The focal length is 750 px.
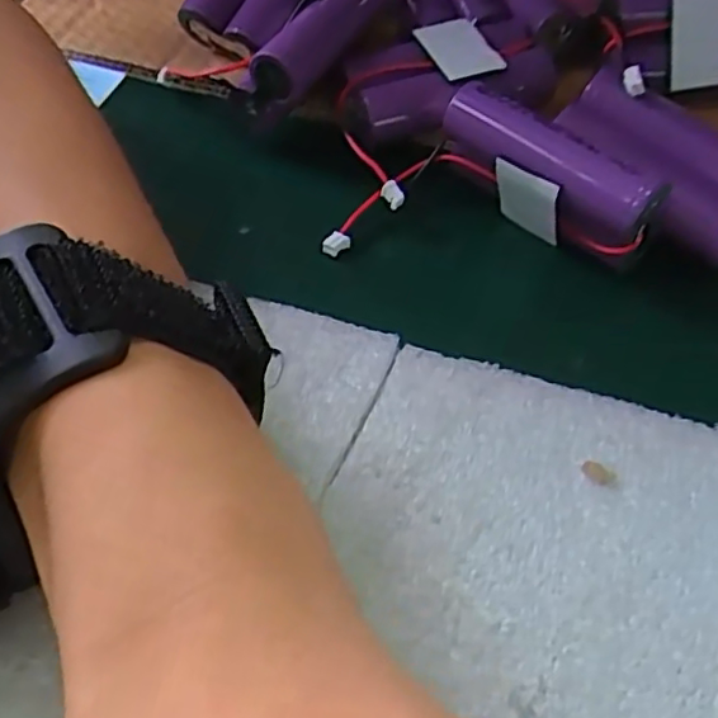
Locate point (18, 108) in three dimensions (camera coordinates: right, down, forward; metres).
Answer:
(-0.080, -0.059, 0.176)

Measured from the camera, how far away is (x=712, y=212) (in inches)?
8.54

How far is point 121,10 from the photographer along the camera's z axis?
0.974ft

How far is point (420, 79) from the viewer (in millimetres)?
242

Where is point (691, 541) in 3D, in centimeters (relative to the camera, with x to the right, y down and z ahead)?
(7.2, 4.0, 16.3)

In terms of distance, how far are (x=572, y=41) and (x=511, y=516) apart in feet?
0.585

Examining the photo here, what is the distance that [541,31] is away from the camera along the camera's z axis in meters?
0.257

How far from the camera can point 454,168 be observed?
23.6 cm

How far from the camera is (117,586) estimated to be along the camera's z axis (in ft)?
0.317

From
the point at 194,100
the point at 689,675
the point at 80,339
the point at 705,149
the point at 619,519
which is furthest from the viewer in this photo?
the point at 194,100

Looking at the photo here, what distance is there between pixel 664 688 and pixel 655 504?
0.039m

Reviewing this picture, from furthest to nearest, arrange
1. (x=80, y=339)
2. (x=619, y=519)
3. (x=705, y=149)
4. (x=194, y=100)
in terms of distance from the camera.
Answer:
(x=194, y=100) > (x=705, y=149) > (x=619, y=519) > (x=80, y=339)

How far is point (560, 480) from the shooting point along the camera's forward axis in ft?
0.566

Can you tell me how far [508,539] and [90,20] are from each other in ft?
0.832

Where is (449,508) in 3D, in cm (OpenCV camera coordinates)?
(2.0, 3.3, 16.8)

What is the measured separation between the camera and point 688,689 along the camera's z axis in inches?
5.72

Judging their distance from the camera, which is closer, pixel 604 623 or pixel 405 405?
pixel 604 623

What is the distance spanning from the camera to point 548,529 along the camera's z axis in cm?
16.5

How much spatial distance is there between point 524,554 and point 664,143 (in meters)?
0.132

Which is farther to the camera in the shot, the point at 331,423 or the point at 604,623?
the point at 331,423

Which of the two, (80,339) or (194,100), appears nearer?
(80,339)

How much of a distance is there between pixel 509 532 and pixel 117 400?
9.1cm
